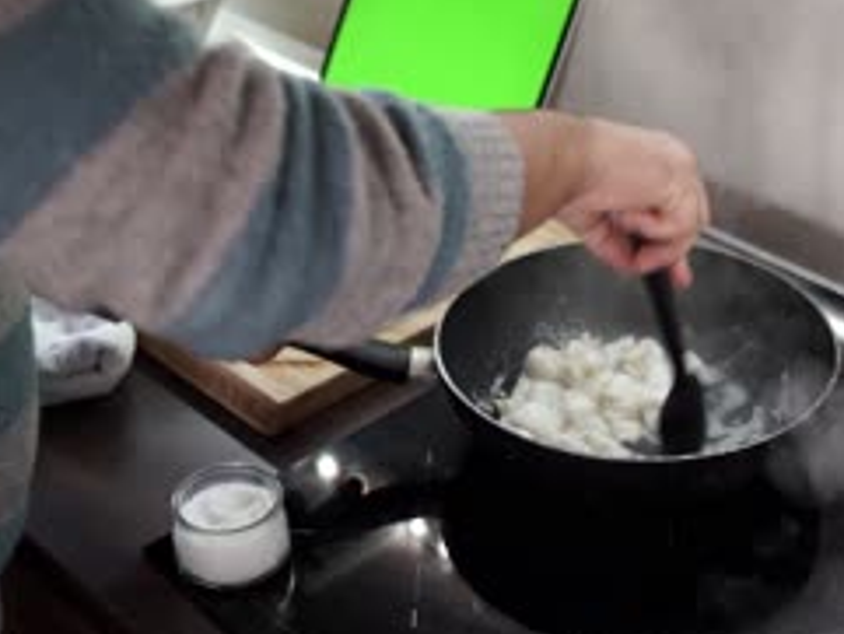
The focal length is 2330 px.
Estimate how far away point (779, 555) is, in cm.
147.8
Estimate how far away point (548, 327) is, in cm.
169.0
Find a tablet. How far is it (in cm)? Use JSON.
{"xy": [453, 19], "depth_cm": 187.3}
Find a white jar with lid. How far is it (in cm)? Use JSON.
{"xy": [229, 527], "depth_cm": 145.2}
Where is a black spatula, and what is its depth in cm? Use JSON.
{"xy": [684, 383], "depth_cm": 155.7}
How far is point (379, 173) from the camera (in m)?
1.166
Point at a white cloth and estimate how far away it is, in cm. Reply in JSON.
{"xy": [78, 352], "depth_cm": 161.8}
